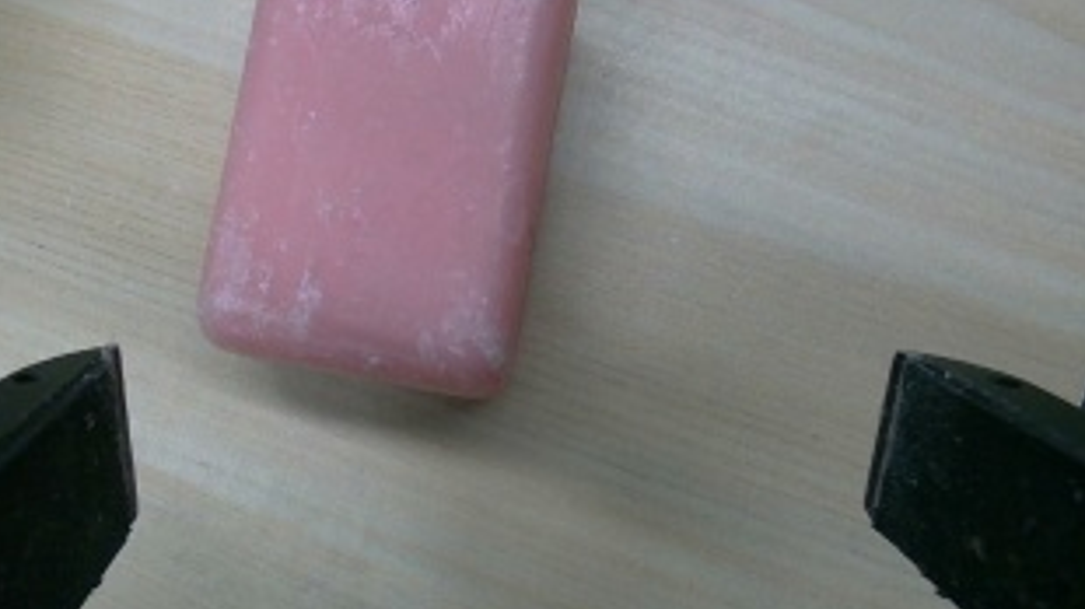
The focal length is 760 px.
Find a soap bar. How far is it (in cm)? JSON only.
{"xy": [393, 152], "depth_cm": 12.2}
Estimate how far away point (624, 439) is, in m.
0.14
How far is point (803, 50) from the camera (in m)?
0.14
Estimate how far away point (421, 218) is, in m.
0.12
